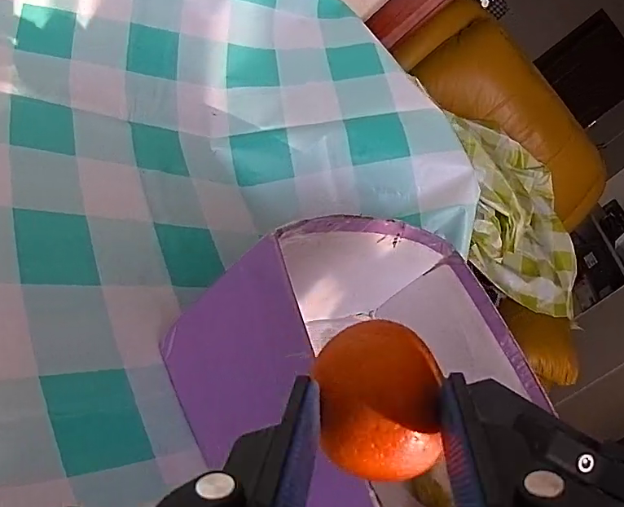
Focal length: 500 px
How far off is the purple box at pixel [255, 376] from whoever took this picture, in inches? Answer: Estimated at 9.6 in.
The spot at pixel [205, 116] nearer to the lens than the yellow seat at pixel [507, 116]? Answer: Yes
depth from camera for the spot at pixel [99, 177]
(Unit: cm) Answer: That's 35.8 cm.
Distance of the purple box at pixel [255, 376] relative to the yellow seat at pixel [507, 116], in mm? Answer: It comes to 1342 mm.
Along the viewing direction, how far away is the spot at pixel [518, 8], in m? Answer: I'd estimate 4.008 m.
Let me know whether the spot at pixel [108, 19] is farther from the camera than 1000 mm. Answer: No
